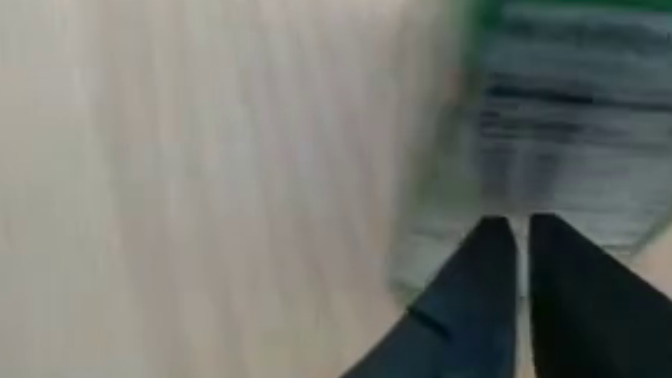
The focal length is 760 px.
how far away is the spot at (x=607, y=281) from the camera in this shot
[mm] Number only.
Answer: 78
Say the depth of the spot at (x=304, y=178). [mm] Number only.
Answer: 172
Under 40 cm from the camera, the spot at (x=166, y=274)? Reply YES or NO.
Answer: YES
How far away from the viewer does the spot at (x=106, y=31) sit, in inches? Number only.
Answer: 7.3
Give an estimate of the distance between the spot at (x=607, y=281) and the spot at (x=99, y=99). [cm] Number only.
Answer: 13.4
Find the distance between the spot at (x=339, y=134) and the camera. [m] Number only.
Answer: 0.175
